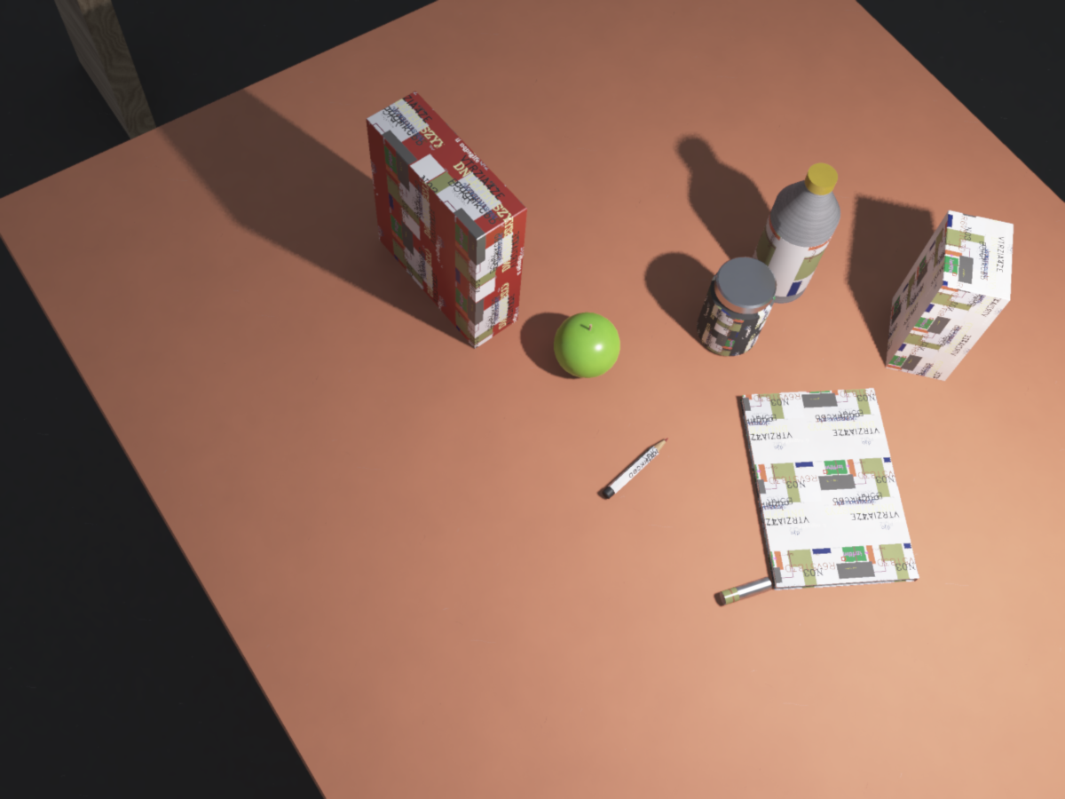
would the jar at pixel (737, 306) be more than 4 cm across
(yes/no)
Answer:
Yes
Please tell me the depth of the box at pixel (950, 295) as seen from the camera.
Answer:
113.9 cm
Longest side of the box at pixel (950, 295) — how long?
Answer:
18.9 cm
